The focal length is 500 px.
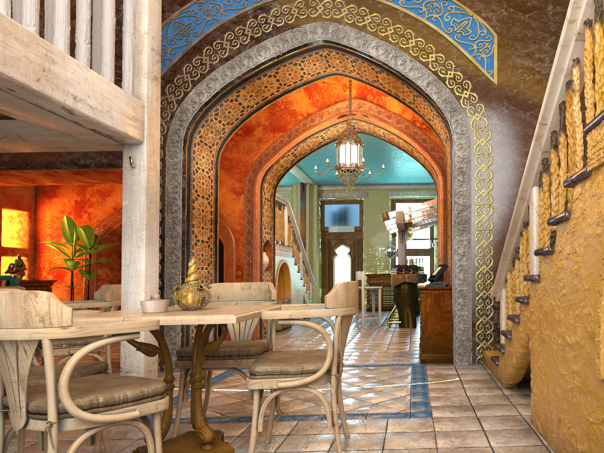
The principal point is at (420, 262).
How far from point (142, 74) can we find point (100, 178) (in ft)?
11.5

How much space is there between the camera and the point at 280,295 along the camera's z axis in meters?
12.4

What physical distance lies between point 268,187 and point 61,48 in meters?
6.94

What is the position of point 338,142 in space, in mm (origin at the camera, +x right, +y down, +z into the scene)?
(-1550, -2140, 8954)

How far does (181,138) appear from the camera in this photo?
6666mm

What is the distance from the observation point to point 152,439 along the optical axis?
8.47ft

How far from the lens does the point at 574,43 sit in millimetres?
3051

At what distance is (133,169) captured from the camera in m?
4.62

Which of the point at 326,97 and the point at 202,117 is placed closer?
the point at 202,117

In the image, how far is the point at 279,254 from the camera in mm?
11354

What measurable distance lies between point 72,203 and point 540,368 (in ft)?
33.3

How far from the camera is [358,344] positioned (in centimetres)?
892

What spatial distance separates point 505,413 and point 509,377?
0.79 m

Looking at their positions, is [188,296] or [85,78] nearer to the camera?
[188,296]

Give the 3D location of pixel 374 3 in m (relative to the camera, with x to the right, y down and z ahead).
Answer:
(-0.72, -3.53, 6.85)

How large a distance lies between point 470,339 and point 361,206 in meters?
12.0

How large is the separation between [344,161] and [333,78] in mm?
1915

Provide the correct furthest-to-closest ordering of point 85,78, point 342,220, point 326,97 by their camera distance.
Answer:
point 342,220, point 326,97, point 85,78

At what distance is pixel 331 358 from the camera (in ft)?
10.3

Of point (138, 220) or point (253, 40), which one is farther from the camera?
point (253, 40)

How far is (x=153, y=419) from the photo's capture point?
2.60 metres

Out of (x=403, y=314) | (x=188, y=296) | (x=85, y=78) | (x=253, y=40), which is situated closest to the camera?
(x=188, y=296)

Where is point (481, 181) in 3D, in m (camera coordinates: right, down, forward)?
(0.77, -1.09, 6.81)
